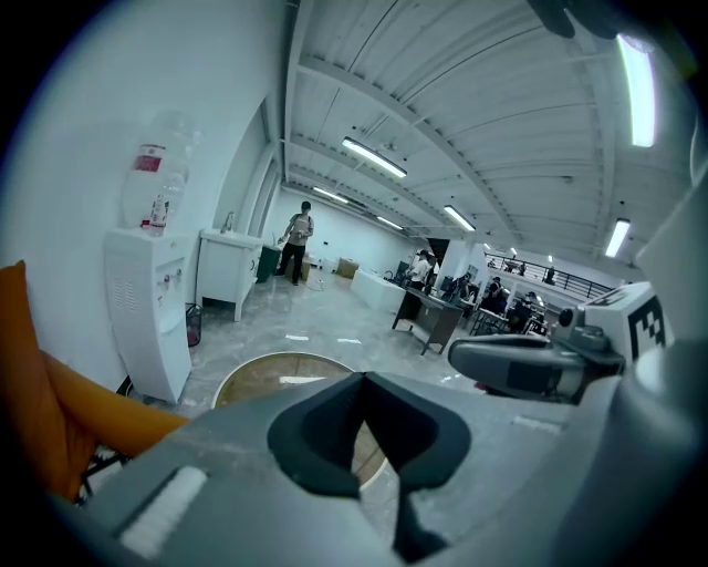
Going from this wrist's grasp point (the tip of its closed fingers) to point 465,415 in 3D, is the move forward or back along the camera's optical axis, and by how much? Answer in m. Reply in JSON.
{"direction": "back", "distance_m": 0.056}

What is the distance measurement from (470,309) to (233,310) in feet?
17.137

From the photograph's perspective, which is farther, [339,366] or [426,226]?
[426,226]

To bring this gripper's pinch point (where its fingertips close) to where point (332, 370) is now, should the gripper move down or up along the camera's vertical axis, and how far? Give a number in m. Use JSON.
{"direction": "down", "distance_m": 0.330}

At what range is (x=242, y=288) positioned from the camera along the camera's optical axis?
139.8cm

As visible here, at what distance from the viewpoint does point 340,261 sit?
5.391 metres

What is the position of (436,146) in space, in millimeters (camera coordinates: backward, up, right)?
(-1583, 1722, 964)

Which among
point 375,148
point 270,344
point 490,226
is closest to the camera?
point 270,344

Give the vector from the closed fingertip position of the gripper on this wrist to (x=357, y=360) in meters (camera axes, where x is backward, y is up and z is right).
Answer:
(-1.423, -0.655, -0.007)

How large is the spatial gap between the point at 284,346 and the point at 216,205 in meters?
1.484

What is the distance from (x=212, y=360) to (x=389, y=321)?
2.520 meters

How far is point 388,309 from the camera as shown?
11.187 ft

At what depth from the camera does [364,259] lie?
554.8 centimetres

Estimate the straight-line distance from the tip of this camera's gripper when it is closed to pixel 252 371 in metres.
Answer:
0.679

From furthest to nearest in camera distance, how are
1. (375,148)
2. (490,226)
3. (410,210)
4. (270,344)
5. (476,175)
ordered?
(410,210), (490,226), (375,148), (476,175), (270,344)

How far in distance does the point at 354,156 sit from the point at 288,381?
3693mm

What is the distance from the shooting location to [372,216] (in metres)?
5.114

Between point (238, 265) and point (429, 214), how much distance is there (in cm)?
424.4

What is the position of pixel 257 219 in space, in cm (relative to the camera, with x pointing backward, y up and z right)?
(-338.5, 155.8, -232.8)

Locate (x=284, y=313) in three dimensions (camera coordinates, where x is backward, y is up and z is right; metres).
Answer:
(-1.913, -0.327, -0.880)

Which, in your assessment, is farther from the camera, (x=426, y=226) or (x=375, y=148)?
(x=426, y=226)

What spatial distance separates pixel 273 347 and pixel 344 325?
1050 mm

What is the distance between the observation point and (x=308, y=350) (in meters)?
1.434

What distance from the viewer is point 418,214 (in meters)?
4.549

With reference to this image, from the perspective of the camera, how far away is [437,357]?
80.35 inches

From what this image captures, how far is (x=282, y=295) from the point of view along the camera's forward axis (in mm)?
2438

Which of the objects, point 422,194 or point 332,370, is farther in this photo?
point 422,194
